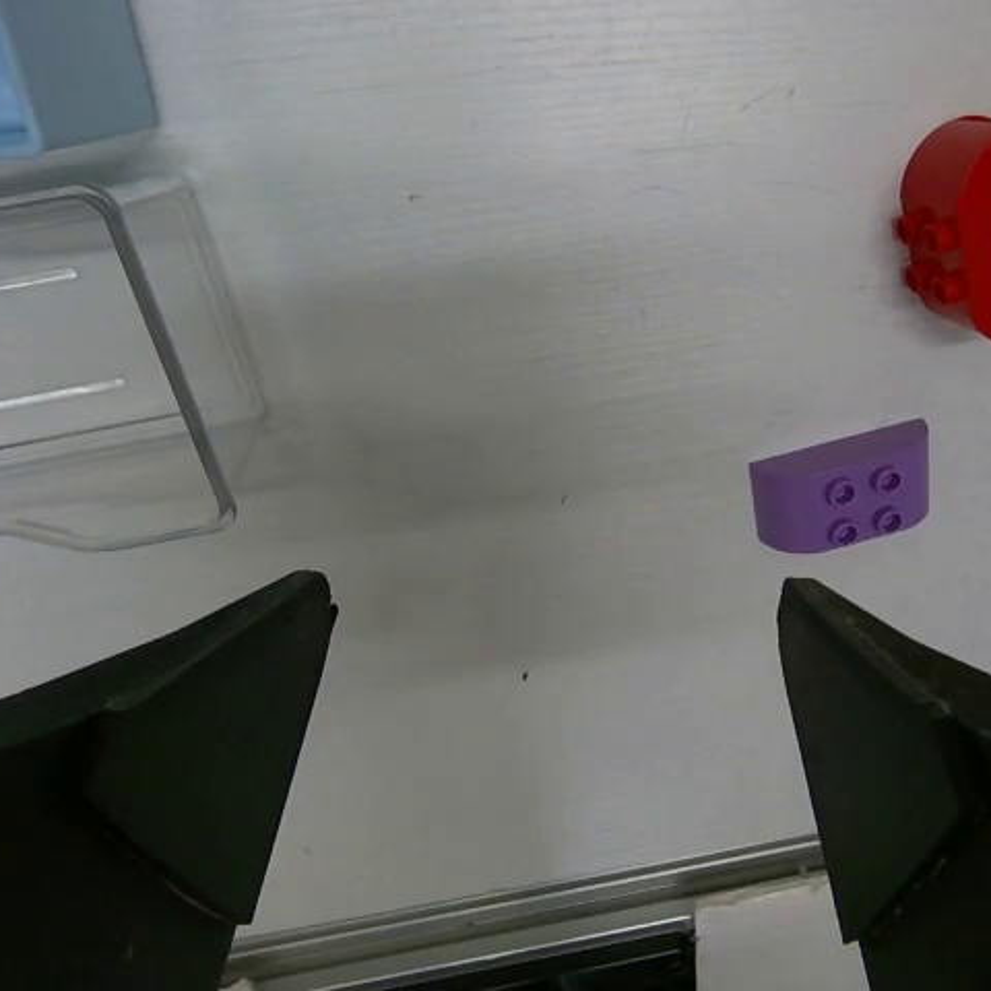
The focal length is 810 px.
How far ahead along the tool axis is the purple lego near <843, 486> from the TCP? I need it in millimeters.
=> The approach depth from the fingertips to the purple lego near <843, 486> is about 92 millimeters.
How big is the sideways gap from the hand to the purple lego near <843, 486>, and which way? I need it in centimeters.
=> The horizontal offset in the image from the tool tip to the purple lego near <843, 486> is 9 centimeters to the right.
